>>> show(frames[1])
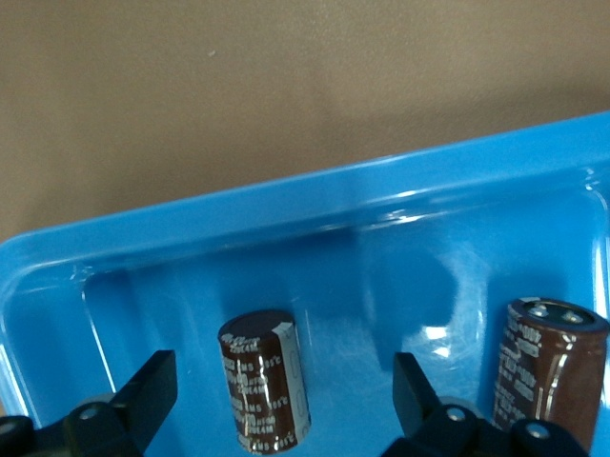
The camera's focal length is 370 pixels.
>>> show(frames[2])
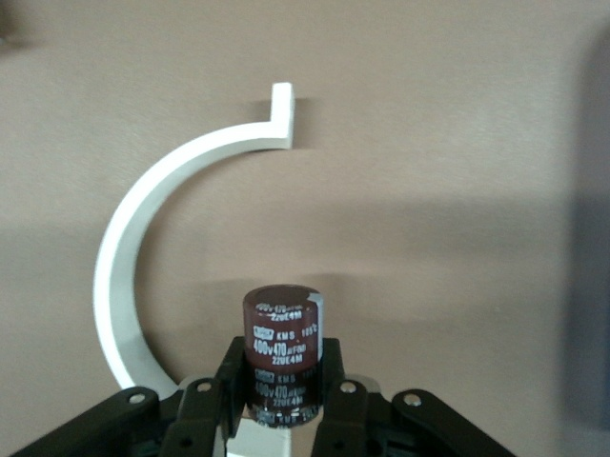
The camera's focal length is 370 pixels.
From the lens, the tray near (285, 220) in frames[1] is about 11.6 cm away.
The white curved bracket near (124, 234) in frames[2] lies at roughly 16.9 cm from the camera.
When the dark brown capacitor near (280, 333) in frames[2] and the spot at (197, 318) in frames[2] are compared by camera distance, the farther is the spot at (197, 318) in frames[2].
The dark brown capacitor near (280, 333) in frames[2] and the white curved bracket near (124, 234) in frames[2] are 9.3 cm apart.
